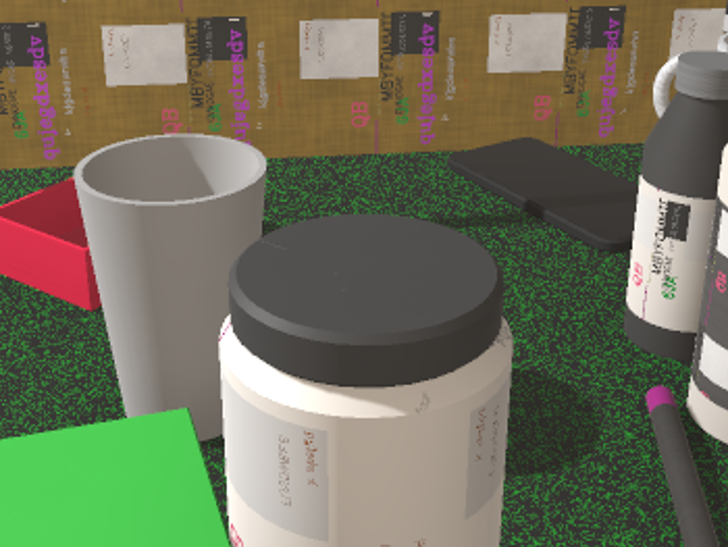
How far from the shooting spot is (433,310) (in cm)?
27.2

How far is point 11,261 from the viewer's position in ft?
1.90

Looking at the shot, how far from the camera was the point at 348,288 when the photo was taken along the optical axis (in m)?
0.28

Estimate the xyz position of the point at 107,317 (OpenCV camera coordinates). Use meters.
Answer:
(-0.102, 0.017, 0.441)

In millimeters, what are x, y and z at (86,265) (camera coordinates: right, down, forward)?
(-136, -4, 542)

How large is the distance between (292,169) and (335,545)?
1.505 feet

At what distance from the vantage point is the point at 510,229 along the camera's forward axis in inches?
25.24

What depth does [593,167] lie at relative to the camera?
0.70 meters

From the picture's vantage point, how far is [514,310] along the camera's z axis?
557 millimetres

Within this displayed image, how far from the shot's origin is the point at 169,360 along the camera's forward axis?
43.4 centimetres

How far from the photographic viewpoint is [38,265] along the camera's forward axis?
56.5cm

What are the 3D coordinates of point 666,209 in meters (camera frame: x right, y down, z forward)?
(0.133, -0.028, 0.489)

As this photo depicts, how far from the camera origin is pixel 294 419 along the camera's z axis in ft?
0.89
